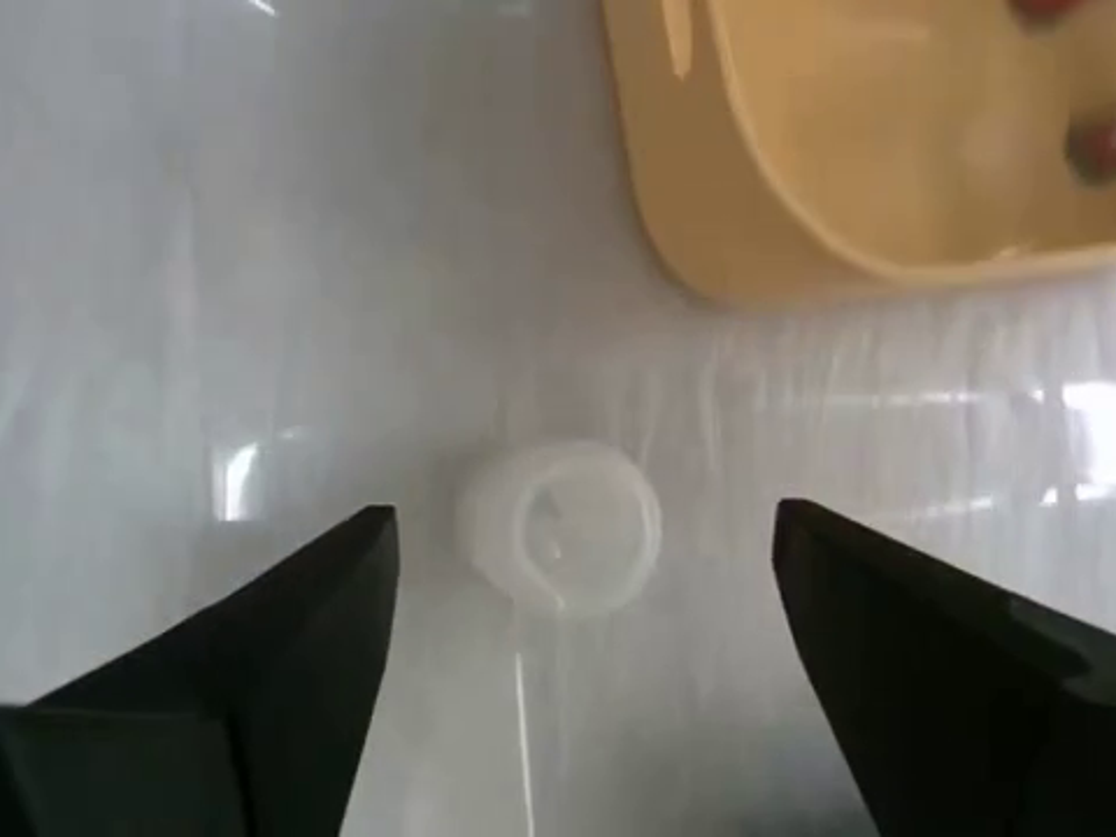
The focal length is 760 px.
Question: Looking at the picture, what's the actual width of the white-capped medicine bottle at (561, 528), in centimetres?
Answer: Roughly 5.1 centimetres

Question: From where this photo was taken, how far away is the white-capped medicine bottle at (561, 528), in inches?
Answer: Roughly 7.4 inches

